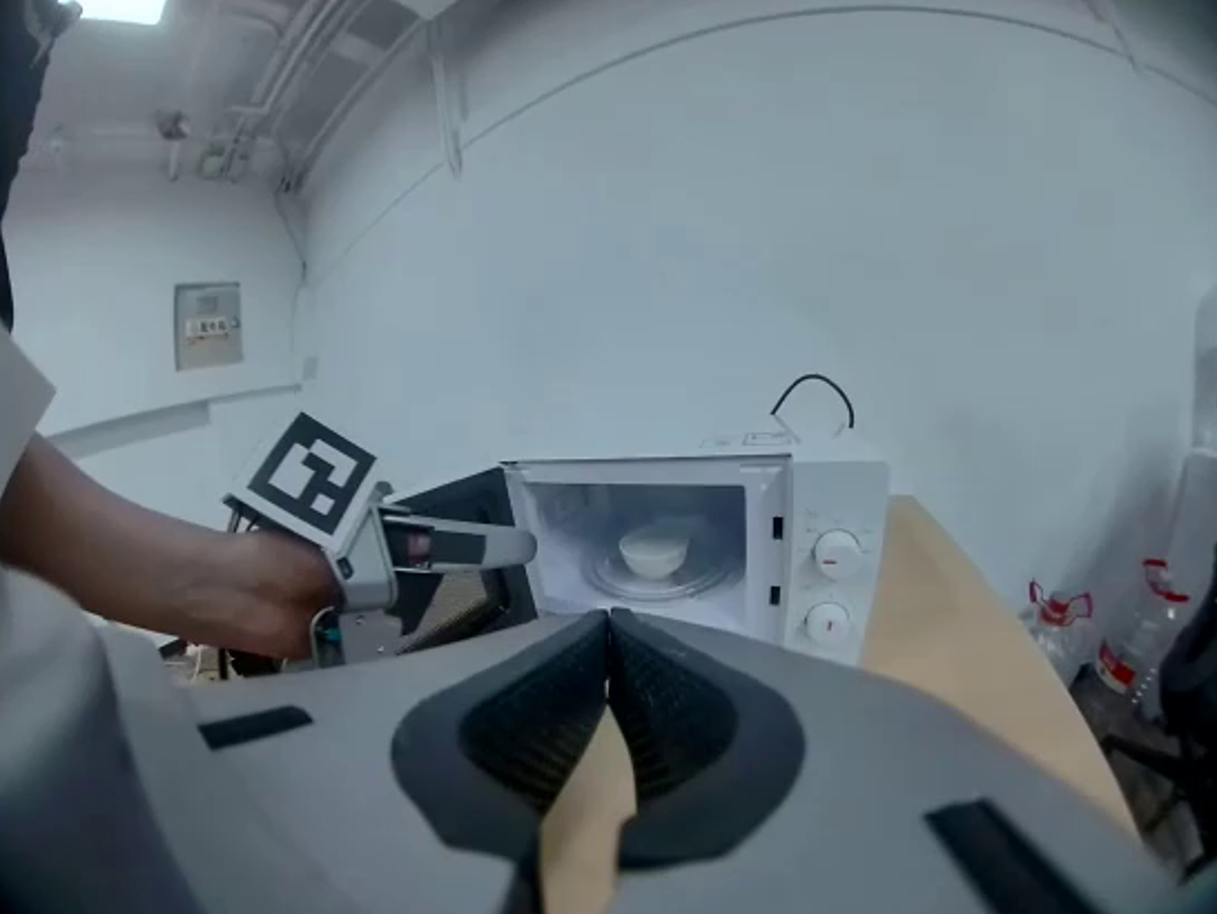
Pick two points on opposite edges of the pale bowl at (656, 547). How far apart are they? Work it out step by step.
Physical size: about 8.9 cm
Edges: (625, 562), (689, 541)
Apparent size = sqrt((689 - 625)^2 + (562 - 541)^2) = 67 px
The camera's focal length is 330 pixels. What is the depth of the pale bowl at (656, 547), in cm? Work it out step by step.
Distance from the camera = focal length * physical size / apparent size = 330 * 8.9 / 67 = 43.8 cm
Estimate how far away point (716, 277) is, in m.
0.737
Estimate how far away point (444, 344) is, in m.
1.128
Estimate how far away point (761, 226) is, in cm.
67.1
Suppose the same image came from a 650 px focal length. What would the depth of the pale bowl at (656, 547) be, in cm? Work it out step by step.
Distance from the camera = focal length * physical size / apparent size = 650 * 8.9 / 67 = 86.3 cm
